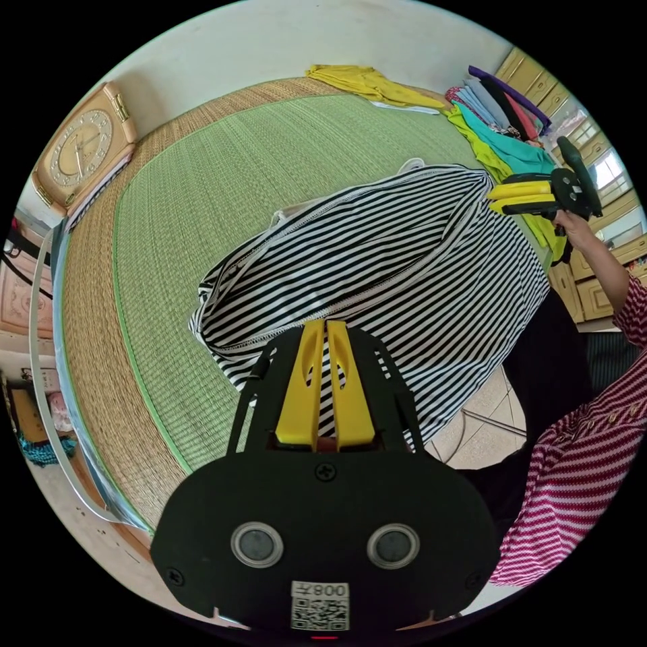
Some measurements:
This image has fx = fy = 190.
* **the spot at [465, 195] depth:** 331mm
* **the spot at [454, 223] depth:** 305mm
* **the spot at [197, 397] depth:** 245mm
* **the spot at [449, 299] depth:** 282mm
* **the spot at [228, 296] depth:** 247mm
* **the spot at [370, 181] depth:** 321mm
